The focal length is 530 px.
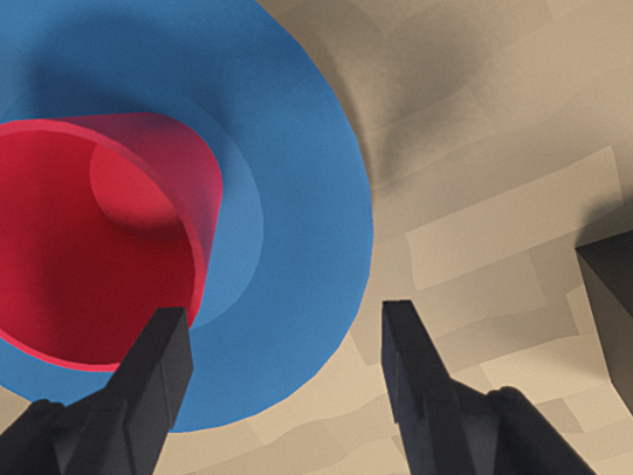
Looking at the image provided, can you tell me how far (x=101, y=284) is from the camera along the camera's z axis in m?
0.216

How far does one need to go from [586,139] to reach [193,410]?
0.739 feet

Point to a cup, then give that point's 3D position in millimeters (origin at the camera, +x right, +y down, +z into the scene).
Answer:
(78, 231), at (-102, -3, 225)

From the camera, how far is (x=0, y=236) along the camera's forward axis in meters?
0.190

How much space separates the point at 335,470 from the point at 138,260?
173mm

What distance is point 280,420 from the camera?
0.973ft

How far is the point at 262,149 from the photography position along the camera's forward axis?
224 mm

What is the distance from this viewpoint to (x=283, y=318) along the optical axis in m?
0.254

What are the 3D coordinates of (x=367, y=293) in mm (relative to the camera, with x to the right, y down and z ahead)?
(25, 27, 258)

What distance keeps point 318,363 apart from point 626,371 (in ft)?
0.433

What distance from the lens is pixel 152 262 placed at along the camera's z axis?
231 millimetres

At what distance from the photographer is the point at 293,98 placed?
0.673 ft

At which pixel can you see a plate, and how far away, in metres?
(194, 77), 0.214 metres

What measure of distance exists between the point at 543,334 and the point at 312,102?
0.159 metres

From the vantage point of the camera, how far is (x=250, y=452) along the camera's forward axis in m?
0.309

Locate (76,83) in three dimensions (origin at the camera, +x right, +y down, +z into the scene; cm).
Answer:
(-10.2, -6.6, 22.2)
